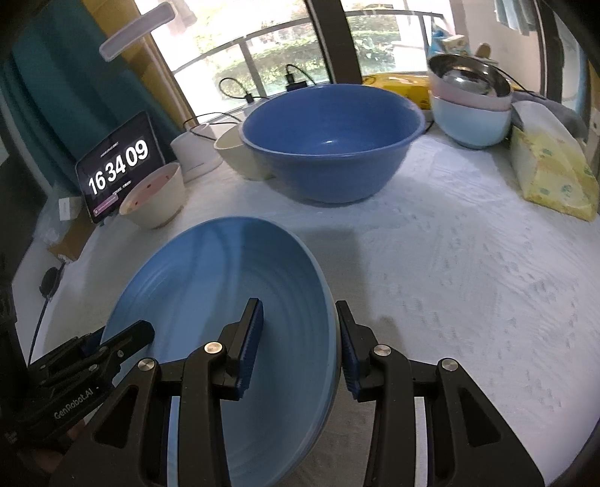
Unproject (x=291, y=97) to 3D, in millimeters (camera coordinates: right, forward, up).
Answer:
(-6, 226, 168)

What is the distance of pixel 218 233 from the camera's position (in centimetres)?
17.2

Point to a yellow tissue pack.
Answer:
(551, 172)

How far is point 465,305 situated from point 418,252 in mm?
56

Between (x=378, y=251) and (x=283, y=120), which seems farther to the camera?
(x=283, y=120)

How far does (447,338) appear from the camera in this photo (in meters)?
0.114

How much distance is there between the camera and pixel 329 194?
0.608 ft

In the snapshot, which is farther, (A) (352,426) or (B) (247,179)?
(B) (247,179)

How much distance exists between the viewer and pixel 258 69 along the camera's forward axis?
1.458 meters

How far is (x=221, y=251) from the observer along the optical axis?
0.173 meters

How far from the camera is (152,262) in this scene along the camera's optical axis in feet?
0.573

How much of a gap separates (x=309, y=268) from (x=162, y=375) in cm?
8.5

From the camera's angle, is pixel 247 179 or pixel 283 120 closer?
pixel 283 120

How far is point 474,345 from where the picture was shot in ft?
0.338

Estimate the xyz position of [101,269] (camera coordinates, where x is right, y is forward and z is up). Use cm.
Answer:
(-34.0, 29.2, -4.4)

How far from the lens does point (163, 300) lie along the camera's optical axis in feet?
0.554

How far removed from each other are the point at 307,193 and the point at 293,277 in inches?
3.50

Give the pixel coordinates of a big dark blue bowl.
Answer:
(330, 149)

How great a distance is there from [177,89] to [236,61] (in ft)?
5.038
